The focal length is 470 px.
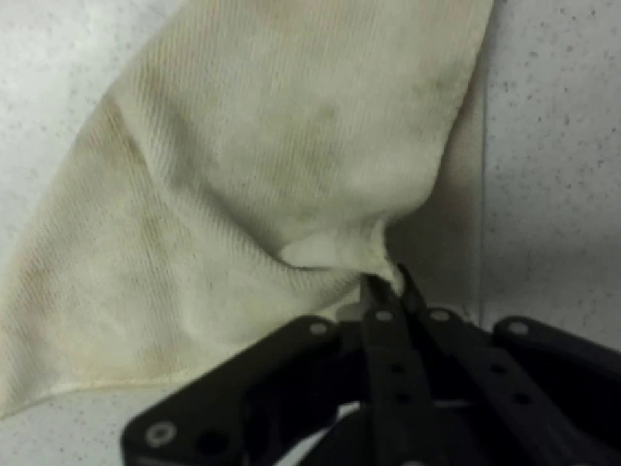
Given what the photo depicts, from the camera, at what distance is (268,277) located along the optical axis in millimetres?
201

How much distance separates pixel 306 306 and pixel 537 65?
0.432 feet

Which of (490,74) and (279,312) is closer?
(490,74)

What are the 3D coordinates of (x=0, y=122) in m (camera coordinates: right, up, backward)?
(-0.136, 0.049, -0.204)

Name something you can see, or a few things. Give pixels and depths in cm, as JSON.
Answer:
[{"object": "cloth", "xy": [292, 142], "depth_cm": 19.3}]

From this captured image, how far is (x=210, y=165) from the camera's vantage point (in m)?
0.194

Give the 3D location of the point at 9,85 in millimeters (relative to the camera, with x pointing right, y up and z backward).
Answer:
(-128, 63, -198)

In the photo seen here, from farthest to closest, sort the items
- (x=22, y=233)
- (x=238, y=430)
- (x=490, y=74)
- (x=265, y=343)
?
(x=22, y=233) → (x=490, y=74) → (x=265, y=343) → (x=238, y=430)

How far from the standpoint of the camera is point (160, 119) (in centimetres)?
18.5

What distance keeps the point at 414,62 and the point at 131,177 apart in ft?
0.405

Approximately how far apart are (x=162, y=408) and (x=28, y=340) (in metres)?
0.169

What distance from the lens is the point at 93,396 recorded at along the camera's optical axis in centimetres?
24.9

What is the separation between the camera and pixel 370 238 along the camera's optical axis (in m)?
0.181

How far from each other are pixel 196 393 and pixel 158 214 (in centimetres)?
12.2

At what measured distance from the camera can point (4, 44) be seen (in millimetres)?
193

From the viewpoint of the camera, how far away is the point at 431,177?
0.192m

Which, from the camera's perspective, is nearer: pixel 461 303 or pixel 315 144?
pixel 315 144

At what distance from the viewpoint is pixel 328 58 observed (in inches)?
7.22
